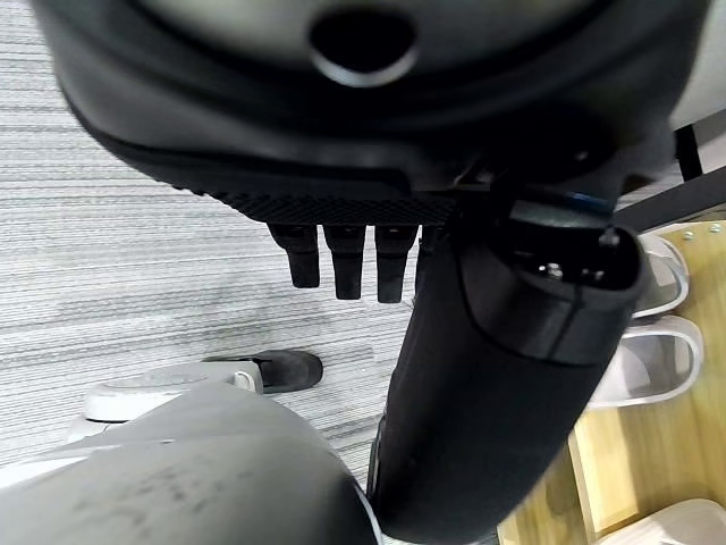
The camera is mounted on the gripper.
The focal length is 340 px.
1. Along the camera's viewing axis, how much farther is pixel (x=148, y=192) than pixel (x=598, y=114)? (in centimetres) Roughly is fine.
46 cm
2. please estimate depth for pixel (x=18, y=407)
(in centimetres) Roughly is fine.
44 cm
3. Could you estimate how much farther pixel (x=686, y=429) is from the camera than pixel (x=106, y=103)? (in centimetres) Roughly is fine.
38 cm
